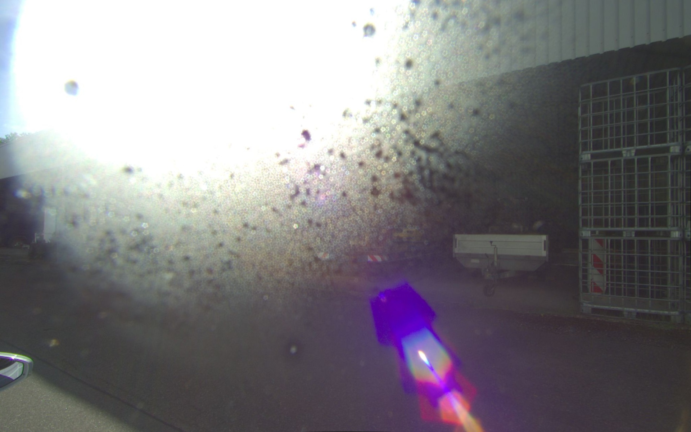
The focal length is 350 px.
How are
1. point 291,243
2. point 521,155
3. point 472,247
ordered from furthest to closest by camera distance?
point 521,155 → point 291,243 → point 472,247

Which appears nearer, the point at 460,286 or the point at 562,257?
the point at 460,286

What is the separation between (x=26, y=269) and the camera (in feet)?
38.8

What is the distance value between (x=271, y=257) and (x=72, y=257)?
34.7 ft

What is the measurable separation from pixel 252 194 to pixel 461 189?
55.6 feet

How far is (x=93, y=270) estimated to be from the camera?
37.1ft

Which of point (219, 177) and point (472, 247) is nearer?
point (472, 247)

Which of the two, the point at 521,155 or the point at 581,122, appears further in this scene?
the point at 521,155

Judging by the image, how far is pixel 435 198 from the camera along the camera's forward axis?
21298 millimetres

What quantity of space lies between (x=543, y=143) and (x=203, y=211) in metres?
18.6

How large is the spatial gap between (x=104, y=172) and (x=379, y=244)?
80.7 feet

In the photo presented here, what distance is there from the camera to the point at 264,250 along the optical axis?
34.3 feet

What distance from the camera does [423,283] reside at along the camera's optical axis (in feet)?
27.7

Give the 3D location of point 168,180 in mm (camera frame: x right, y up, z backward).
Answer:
(-13411, 3058, -26730)

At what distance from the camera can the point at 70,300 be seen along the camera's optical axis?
6963 mm

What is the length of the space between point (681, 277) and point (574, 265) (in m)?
6.22

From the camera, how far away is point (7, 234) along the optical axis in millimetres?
22870

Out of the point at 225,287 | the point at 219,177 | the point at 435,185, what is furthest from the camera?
the point at 219,177

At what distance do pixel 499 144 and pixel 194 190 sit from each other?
77.2 ft

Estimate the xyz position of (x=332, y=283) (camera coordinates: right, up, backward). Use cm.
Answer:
(-31, -140, -842)

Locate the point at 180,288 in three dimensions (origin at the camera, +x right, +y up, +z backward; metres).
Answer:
(-3.84, -1.48, -8.21)

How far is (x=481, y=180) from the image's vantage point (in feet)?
65.4

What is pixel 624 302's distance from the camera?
19.0ft
